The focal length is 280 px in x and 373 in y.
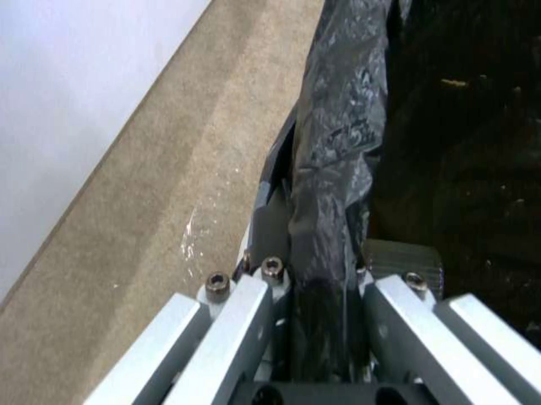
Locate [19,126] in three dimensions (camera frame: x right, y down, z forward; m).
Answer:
(-0.310, -0.070, 0.338)

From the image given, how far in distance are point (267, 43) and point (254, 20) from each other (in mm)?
84

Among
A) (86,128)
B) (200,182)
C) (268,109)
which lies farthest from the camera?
(268,109)

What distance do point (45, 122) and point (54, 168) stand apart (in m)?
0.06

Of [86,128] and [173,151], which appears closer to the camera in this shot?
[86,128]

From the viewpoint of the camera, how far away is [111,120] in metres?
0.51

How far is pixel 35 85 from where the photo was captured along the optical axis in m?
0.34

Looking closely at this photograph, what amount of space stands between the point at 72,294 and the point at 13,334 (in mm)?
74

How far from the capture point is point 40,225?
1.353 feet

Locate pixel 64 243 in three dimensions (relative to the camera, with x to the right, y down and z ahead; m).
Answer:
(-0.333, 0.052, 0.443)

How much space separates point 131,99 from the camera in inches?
21.61

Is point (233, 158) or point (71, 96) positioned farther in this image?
point (233, 158)

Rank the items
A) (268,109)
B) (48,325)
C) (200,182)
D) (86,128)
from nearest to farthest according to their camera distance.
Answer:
(48,325)
(86,128)
(200,182)
(268,109)

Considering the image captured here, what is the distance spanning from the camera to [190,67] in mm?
677

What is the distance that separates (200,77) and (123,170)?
0.26 meters

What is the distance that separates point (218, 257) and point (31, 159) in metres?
0.29

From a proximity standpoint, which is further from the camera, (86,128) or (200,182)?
(200,182)

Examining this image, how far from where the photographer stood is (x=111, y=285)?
434 millimetres

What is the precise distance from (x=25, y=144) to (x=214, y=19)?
22.29 inches

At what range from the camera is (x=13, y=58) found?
0.31 m

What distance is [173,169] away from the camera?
546mm

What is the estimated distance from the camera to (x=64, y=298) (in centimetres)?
41.1

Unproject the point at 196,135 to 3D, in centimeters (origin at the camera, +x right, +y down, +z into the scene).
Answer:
(-15.8, -10.7, 59.5)
